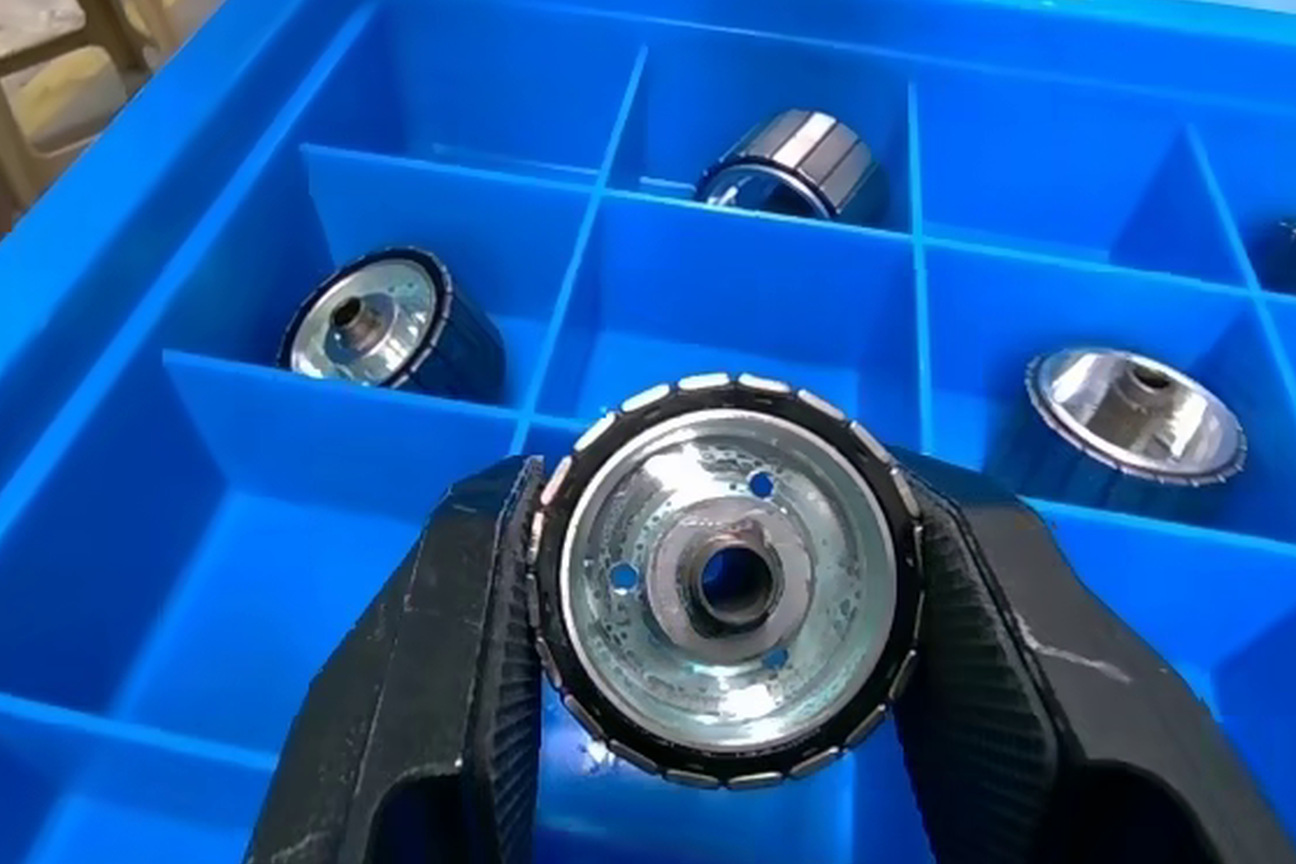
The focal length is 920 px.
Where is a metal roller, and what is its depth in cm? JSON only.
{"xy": [728, 579], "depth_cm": 8.2}
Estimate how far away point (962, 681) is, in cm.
7.1
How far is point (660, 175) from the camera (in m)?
0.196
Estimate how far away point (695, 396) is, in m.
0.086
